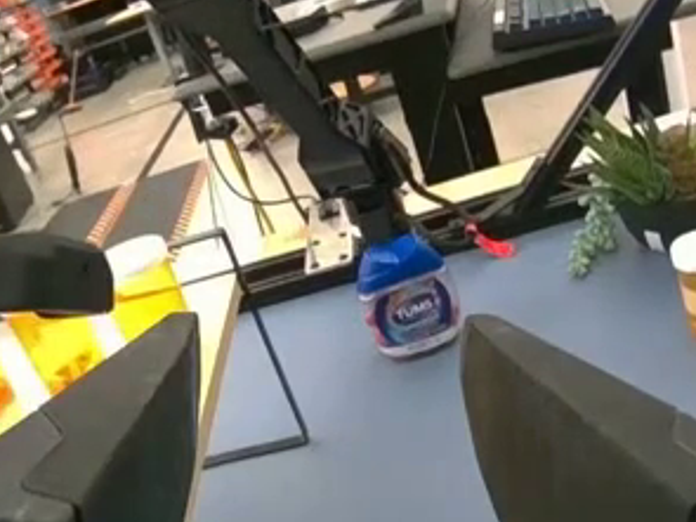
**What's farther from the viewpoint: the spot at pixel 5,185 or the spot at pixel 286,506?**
the spot at pixel 5,185

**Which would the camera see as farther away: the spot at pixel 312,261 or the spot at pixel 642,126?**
the spot at pixel 312,261

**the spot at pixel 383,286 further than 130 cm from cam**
nope

